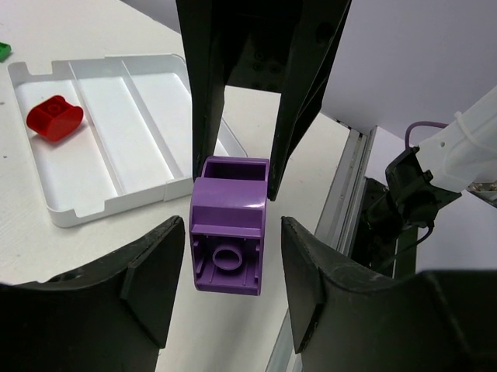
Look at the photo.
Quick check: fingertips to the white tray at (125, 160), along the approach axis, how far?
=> 21.9 cm
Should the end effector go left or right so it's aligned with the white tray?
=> Left
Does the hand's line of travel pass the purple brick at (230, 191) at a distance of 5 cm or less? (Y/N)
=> Y
